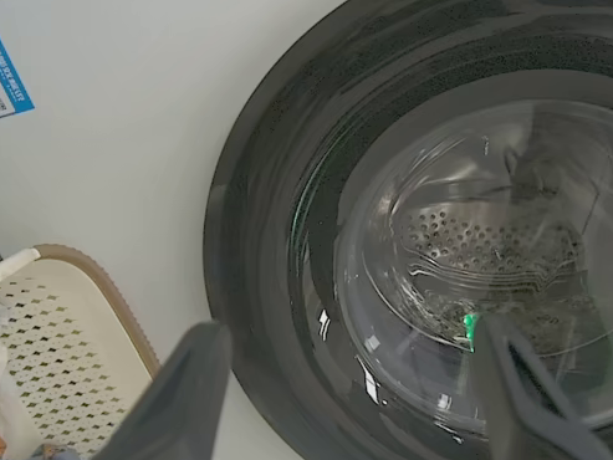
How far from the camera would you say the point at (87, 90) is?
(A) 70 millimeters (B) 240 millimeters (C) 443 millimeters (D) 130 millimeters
(C)
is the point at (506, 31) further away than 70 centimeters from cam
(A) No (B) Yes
(A)
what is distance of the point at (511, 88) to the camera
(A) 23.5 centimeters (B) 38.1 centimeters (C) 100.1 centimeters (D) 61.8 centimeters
(B)
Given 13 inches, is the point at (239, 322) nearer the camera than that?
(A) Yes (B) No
(B)
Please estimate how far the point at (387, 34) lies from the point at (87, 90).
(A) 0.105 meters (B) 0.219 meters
(B)
